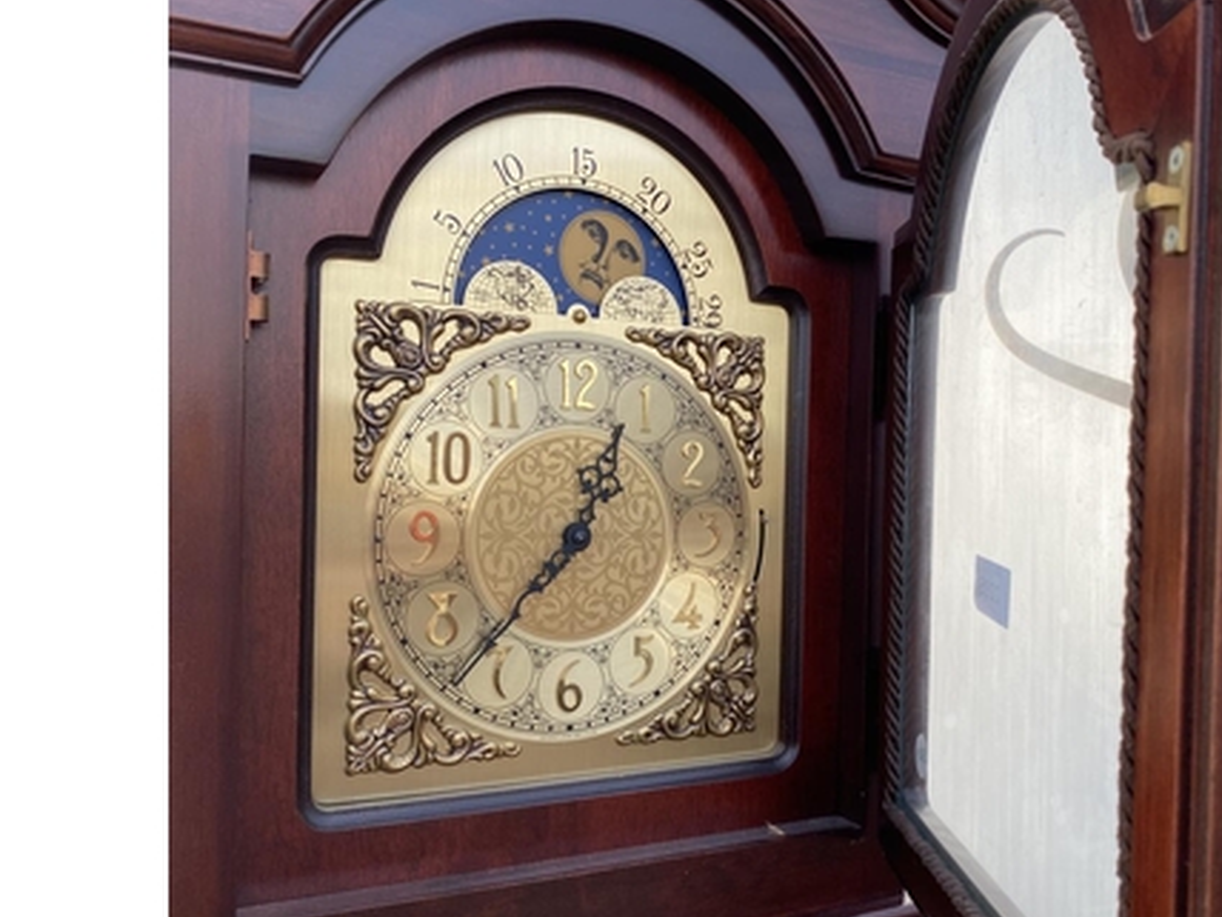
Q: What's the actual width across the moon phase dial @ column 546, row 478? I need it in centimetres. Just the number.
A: 26.1
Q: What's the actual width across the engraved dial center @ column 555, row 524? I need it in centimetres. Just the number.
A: 11.5
